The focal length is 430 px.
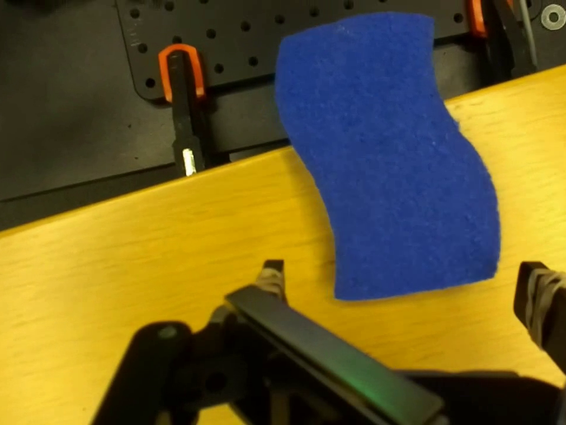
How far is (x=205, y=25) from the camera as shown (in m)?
0.324

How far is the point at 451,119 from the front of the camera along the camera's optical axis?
16.4 cm

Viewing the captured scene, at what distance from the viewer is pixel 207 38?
0.324m

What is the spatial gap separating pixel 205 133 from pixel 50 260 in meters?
0.161

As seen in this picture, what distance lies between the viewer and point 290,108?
17.8 cm

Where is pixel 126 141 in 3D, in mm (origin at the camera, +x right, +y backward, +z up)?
(-122, -351, 56)

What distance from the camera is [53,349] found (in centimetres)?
20.1

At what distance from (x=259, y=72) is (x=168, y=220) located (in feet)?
0.551

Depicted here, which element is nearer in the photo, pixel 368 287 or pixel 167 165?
pixel 368 287

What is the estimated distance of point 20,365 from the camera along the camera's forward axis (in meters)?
0.202

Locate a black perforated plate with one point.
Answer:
(230, 46)

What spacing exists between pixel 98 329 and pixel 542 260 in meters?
0.199

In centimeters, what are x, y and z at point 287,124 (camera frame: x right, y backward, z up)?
(0.2, -17.8, 3.6)

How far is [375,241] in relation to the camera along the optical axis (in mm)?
165

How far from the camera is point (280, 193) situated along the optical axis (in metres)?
0.190

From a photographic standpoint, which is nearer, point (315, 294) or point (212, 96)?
point (315, 294)

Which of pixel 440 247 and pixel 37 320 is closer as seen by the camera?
pixel 440 247
